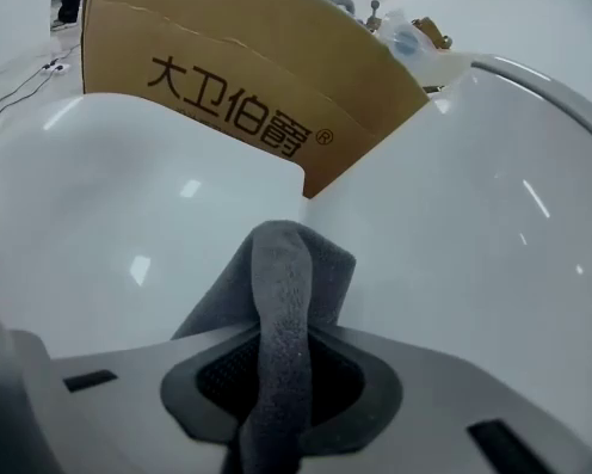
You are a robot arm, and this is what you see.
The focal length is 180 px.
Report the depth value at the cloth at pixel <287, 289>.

About 9.7 centimeters from the camera.

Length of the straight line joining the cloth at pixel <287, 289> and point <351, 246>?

Roughly 10.9 centimeters in a straight line.

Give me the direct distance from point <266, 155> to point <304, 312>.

Close to 22.1 centimeters.

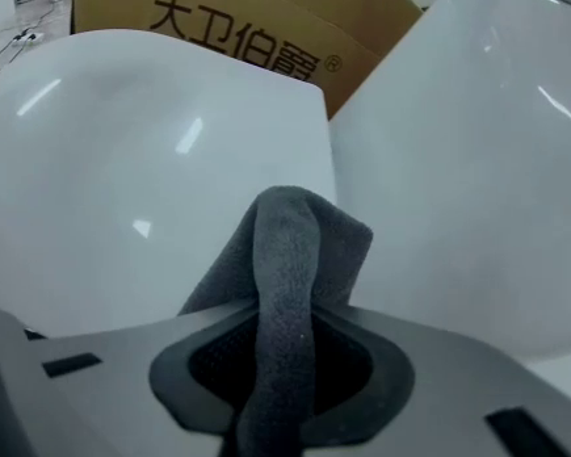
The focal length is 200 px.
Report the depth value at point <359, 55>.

About 28.0 centimeters from the camera.

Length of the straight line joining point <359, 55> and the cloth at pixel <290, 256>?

Roughly 40.4 centimeters in a straight line.

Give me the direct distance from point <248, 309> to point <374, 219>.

Close to 14.6 centimeters.

